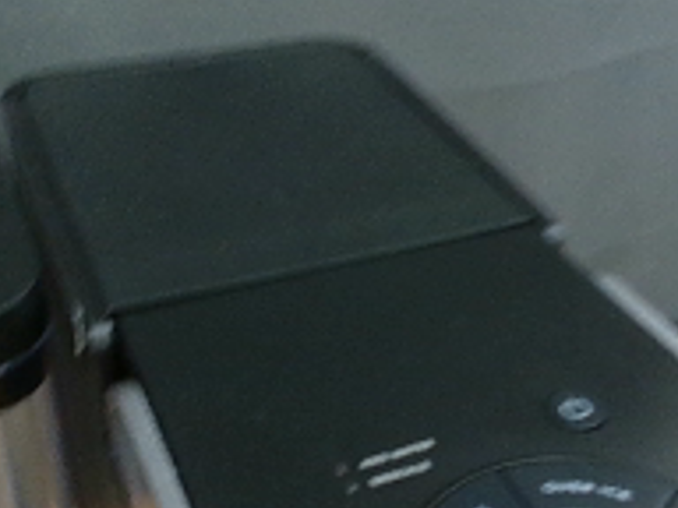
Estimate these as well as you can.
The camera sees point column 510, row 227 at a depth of 0.269m.
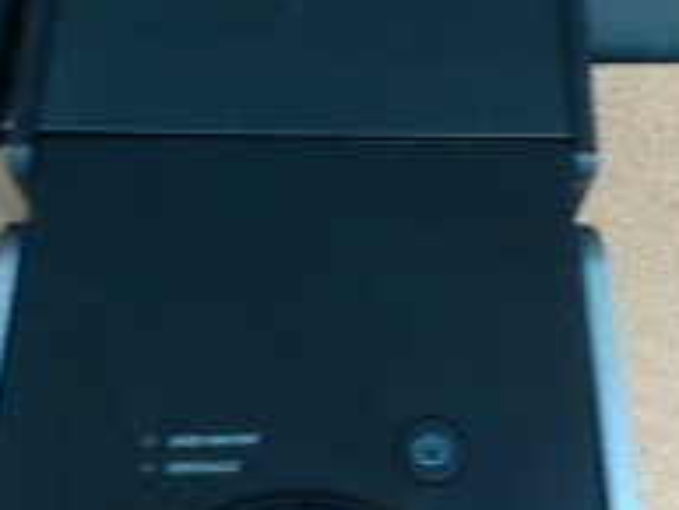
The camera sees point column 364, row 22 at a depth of 0.231m.
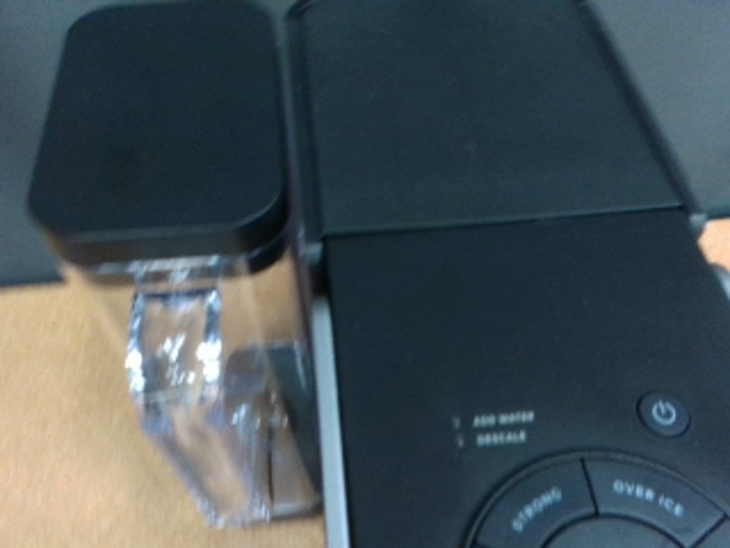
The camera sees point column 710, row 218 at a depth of 0.624m.
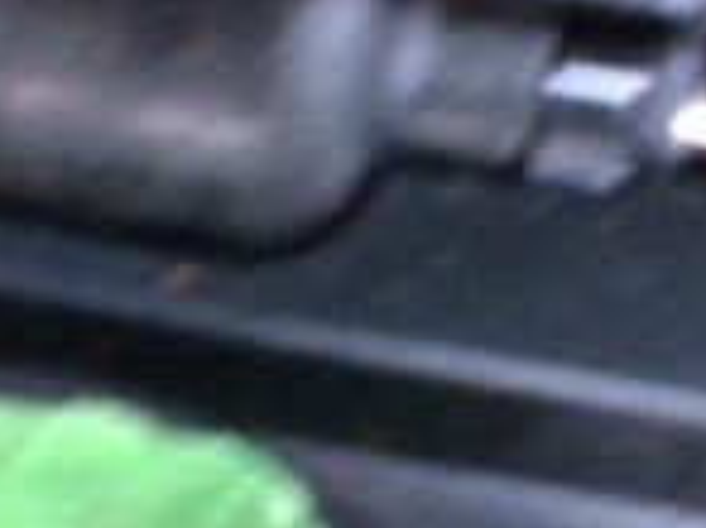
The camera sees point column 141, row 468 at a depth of 0.065m.
